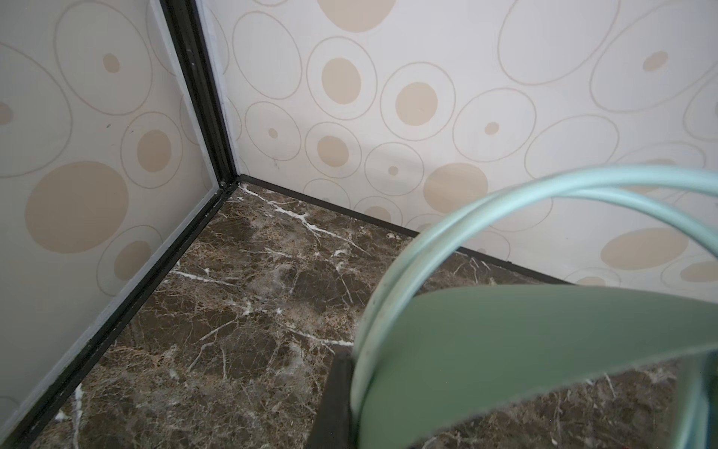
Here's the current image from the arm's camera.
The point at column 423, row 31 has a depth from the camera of thirty centimetres.
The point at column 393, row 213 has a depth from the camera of fifty-one centimetres.
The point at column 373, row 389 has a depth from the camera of seven centimetres.
